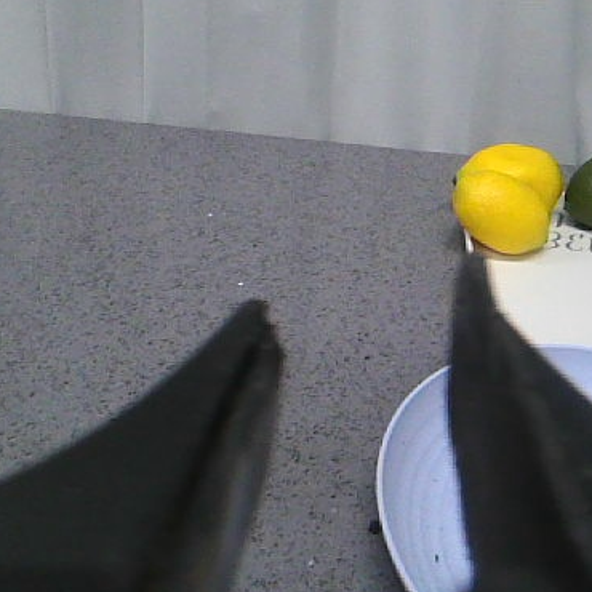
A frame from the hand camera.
Jaw opening for the lemon at 501,212?
0.075 m
How far into the scene is the lemon at 501,212, counting from the camera?
0.576 m
